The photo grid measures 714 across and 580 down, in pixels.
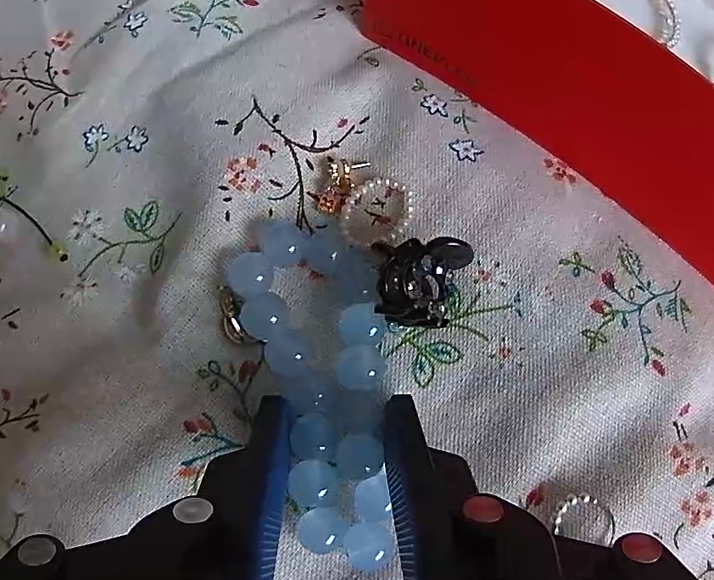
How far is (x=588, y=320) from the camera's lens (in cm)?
13.0

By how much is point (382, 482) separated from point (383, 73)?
122 mm

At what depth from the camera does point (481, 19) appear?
0.13 m

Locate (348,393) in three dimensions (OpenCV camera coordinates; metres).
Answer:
(-0.002, 0.025, 0.125)

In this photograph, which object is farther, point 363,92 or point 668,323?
point 363,92

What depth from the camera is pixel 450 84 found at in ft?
0.52

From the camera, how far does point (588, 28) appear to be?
0.358 feet

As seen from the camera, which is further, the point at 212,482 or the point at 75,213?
the point at 75,213

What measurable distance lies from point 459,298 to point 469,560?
7.5cm

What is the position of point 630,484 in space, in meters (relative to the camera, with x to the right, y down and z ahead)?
(0.070, 0.050, 0.115)

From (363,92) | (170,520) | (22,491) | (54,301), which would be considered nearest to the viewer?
(170,520)

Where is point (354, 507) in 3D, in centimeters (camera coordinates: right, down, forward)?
(0.0, 5.1, 11.6)

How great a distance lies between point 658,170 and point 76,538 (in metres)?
0.18

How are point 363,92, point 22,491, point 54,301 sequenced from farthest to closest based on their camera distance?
point 363,92 → point 54,301 → point 22,491

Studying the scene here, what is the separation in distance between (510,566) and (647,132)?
113 mm

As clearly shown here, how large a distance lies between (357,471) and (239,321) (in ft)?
0.15

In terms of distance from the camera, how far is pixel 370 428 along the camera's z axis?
0.396ft

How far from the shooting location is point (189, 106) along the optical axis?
0.15 metres

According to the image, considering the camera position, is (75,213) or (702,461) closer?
(702,461)

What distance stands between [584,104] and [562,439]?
0.09m

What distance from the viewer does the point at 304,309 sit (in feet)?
0.44

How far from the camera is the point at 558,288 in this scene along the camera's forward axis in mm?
133

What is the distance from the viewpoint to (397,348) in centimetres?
13.0
